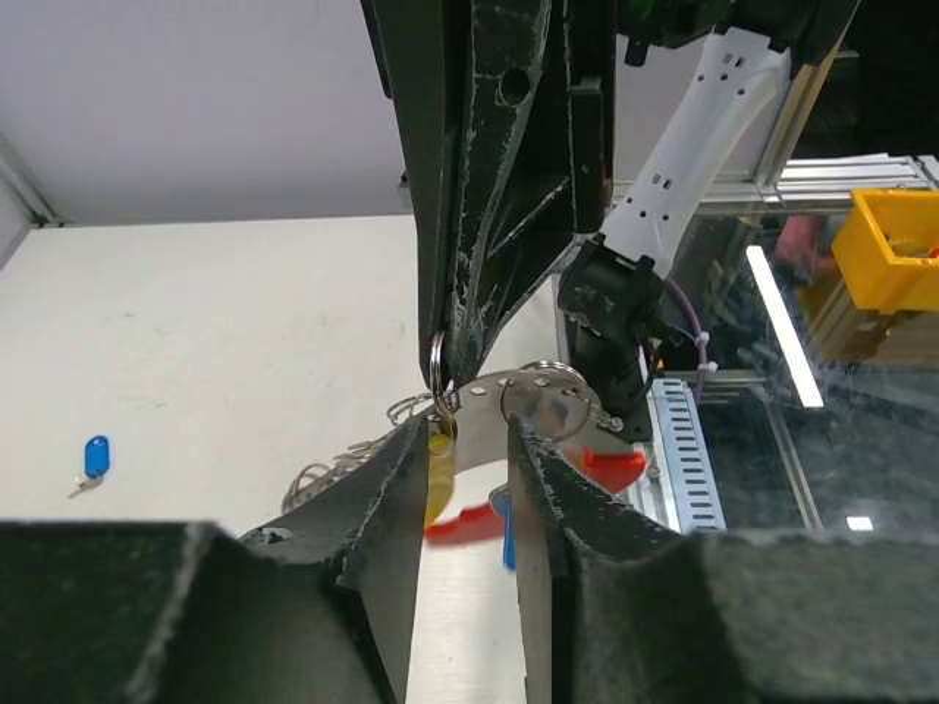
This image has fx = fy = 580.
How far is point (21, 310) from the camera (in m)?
0.687
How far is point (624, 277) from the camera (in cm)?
47.3
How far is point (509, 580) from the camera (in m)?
0.469
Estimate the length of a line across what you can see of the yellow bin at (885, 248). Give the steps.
Actual span ≈ 13.2 cm
Edges: (886, 191), (886, 313)
Apparent span = 313 − 191 = 122 px
